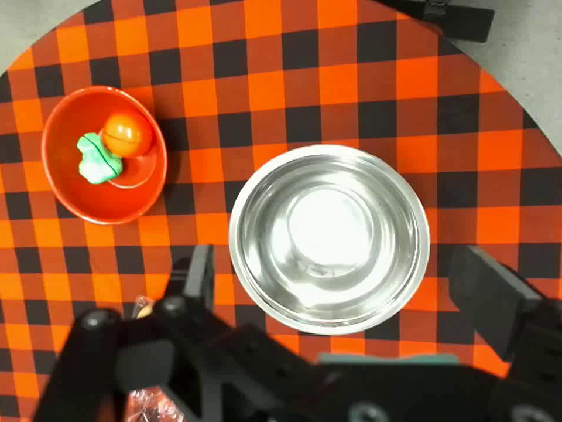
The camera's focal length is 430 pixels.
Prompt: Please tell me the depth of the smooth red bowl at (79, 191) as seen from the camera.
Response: About 20.2 inches.

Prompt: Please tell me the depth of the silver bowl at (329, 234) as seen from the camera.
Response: About 20.0 inches.

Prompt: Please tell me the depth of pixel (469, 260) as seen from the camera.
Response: About 6.0 inches.

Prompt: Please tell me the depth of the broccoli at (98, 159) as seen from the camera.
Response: About 19.4 inches.

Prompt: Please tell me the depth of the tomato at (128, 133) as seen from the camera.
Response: About 19.1 inches.

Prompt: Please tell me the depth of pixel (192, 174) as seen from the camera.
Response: About 20.8 inches.

